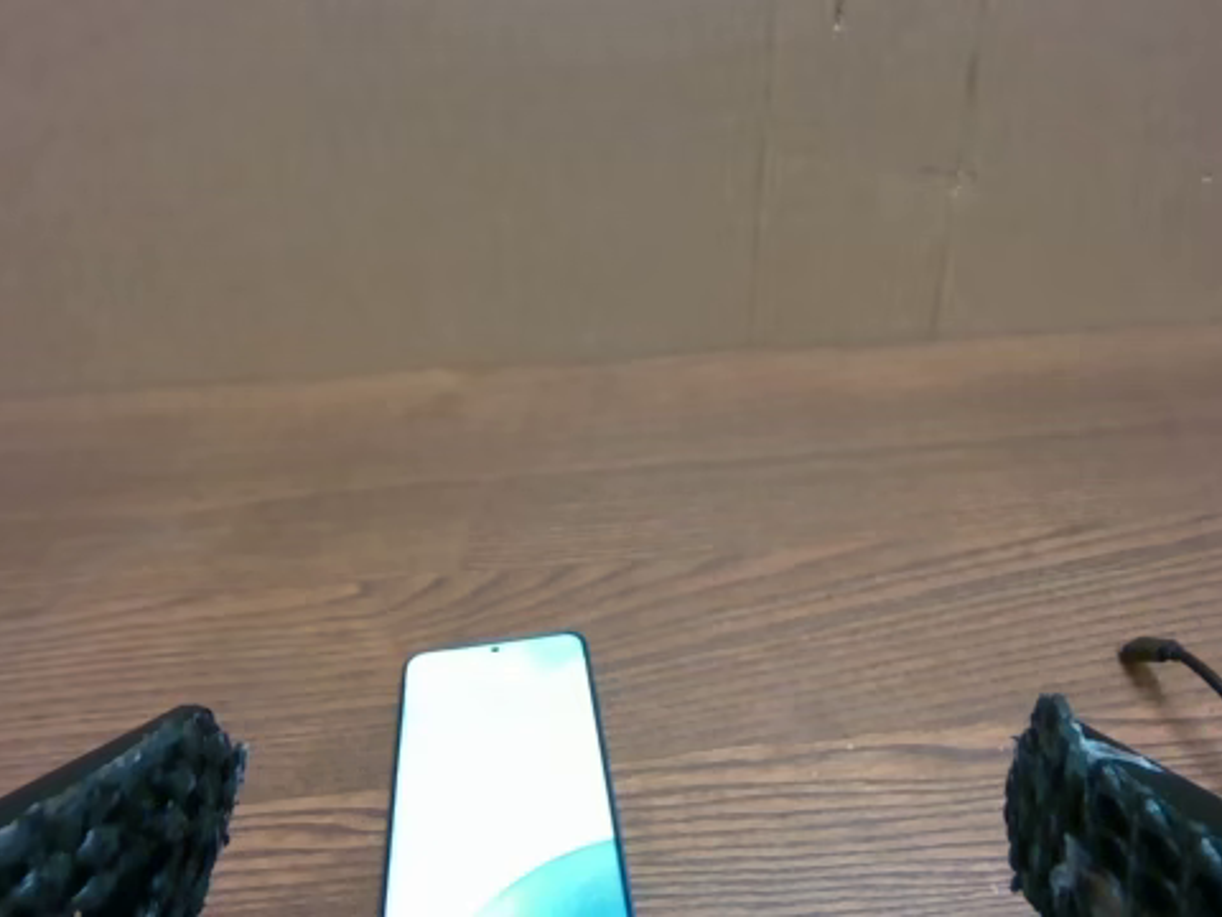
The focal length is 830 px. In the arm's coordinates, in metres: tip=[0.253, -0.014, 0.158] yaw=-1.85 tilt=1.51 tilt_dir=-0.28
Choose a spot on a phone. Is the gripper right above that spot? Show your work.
Phone: pixel (502, 783)
Spot straight below the gripper: below the picture
Offset right in the picture ≈ -0.046 m
Offset up in the picture ≈ 0.129 m
Picture right, in the arm's axes = (cos(yaw), sin(yaw)) = (cos(-1.85), sin(-1.85)) = (-0.276, -0.961)
Picture up, in the arm's axes = (-sin(yaw), cos(yaw)) = (0.961, -0.276)
Move = offset right × picture right + offset up × picture up = -0.046 × (-0.276, -0.961) + 0.129 × (0.961, -0.276) = (0.137, 0.009) m
New position = tip + move = (0.253, -0.014) + (0.137, 0.009) = (0.390, -0.005) m
Length of the move = √(0.137² + 0.009²) = 0.137 m
Lined up (within 0.02 m)? 0.137 ≥ 0.02, so no
